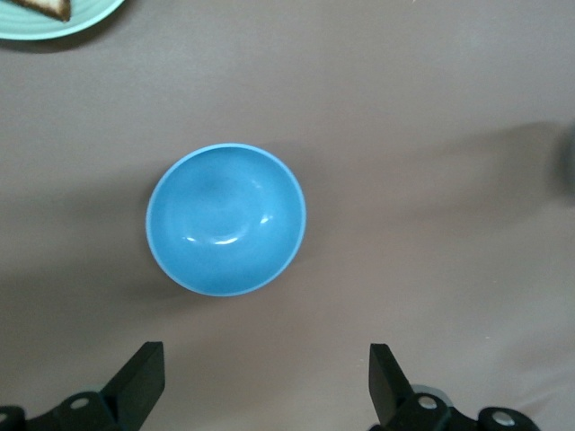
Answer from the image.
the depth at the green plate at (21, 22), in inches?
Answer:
9.6 in
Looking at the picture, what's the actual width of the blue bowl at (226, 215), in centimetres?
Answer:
13.3 cm
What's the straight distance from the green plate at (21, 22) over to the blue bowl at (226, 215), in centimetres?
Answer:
20.8 cm
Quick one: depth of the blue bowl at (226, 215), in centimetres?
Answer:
34.0 cm
